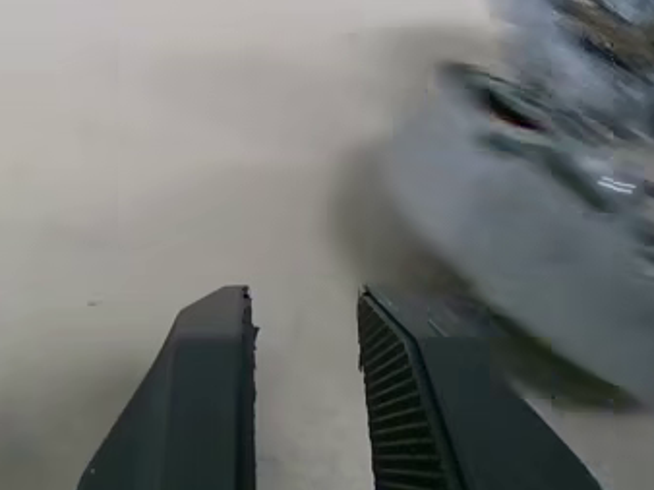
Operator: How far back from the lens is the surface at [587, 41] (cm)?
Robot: 18.7 cm
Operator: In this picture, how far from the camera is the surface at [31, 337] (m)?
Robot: 0.150 m
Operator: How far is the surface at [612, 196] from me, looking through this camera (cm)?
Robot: 16.3 cm
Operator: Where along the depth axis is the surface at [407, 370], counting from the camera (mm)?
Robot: 77 mm
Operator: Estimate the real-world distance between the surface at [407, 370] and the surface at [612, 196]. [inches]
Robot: 4.0 in
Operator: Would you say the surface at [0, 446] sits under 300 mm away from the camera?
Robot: Yes
